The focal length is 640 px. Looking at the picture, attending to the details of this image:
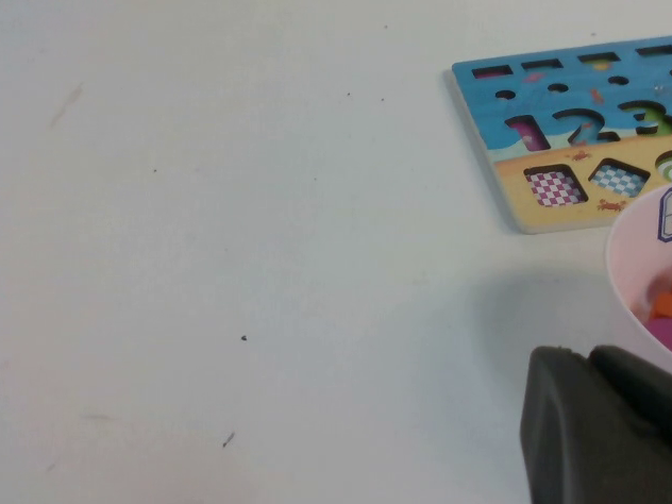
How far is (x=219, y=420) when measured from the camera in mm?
277

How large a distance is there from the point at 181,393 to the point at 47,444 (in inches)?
2.28

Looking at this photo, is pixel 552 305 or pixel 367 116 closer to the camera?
pixel 552 305

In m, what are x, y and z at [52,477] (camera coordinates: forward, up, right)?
(0.262, -0.092, -0.115)

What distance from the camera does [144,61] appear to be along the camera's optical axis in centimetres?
50.5

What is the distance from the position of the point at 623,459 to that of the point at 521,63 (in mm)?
447

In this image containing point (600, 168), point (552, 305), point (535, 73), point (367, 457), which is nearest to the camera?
point (367, 457)

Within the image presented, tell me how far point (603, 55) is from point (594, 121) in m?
0.09

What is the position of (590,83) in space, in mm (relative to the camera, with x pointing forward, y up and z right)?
(455, 117, 177)

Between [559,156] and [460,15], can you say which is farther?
[460,15]

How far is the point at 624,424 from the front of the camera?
0.09m

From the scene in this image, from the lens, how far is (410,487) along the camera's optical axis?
0.824ft

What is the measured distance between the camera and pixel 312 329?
31.4 centimetres

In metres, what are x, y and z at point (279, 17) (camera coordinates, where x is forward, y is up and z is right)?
(0.554, 0.200, -0.048)

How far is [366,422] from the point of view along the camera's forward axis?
273mm

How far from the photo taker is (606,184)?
37.8cm

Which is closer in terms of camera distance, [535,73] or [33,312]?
[33,312]

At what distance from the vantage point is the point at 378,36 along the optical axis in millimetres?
528

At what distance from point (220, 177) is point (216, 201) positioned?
24 mm

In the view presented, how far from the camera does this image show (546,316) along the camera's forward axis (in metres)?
0.32

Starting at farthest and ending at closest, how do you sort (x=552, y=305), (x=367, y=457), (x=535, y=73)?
1. (x=535, y=73)
2. (x=552, y=305)
3. (x=367, y=457)

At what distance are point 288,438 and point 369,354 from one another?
0.184ft

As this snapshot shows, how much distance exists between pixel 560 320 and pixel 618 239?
5.2 centimetres
